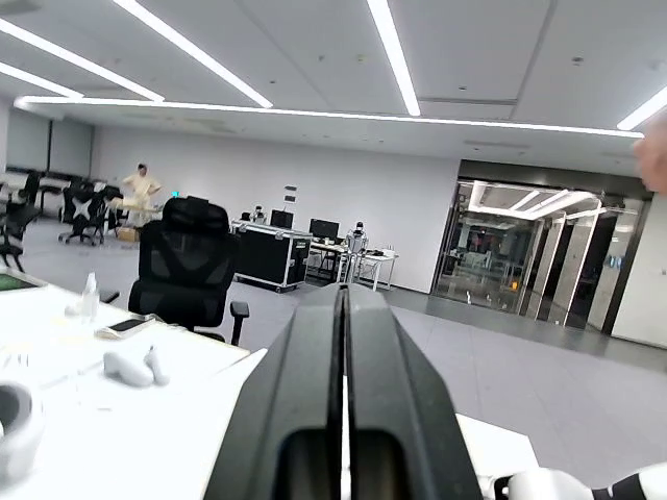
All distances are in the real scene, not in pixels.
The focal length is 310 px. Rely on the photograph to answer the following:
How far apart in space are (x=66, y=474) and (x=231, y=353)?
0.43m

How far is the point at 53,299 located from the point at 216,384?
72.5 cm

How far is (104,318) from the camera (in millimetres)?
917

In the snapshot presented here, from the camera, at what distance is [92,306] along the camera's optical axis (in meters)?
0.88

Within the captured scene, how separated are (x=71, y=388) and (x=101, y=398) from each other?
7.1 centimetres

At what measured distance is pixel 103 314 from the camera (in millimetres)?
940

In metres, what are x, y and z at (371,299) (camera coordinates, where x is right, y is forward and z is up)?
(0.008, 0.083, -0.007)

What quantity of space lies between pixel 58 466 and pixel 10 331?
542 mm

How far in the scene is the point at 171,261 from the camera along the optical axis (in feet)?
5.36

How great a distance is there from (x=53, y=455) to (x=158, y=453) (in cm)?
13.8

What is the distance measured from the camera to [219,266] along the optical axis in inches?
66.21

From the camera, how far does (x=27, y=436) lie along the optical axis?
15.57 inches

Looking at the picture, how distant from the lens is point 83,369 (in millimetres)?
661

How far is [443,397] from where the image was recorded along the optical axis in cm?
5.9

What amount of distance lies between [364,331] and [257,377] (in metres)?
0.03

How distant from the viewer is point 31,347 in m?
0.71

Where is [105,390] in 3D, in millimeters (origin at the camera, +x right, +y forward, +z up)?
(-452, 608, -225)

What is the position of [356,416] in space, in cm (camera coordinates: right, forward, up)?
(0.3, 5.5, -2.5)
